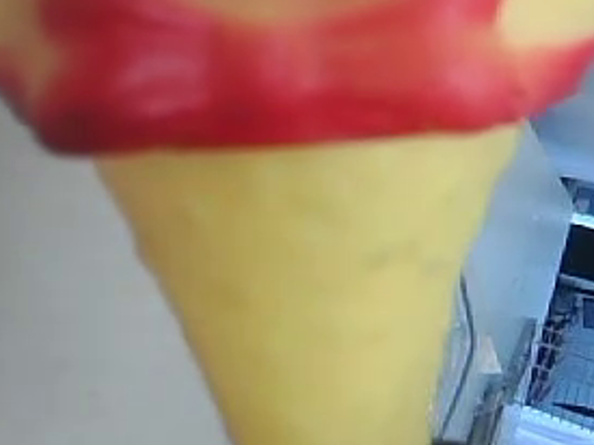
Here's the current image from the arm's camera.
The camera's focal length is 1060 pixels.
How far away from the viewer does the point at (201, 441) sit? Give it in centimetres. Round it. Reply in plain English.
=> In camera coordinates, the point at (201, 441) has a depth of 63 centimetres.
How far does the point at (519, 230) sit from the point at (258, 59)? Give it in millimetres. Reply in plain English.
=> Straight-line distance, the point at (258, 59) to the point at (519, 230): 1488 millimetres.
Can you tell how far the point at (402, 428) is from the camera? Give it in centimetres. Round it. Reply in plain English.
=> The estimated depth of the point at (402, 428) from the camera is 8 centimetres.
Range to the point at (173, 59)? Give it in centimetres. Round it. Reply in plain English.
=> From the viewpoint of this photo, the point at (173, 59) is 6 centimetres away.
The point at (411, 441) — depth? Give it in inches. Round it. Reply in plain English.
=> The distance from the camera to the point at (411, 441) is 3 inches.
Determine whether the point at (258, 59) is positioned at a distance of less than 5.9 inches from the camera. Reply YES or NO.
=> YES
